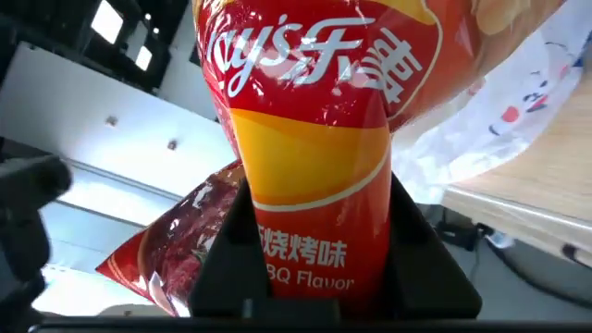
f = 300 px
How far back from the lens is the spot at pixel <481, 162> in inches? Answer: 10.5 inches
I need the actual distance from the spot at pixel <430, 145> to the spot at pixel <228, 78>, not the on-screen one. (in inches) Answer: 8.0 inches
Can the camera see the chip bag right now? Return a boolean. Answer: true
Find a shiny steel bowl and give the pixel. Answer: No shiny steel bowl in view, so I can't say.
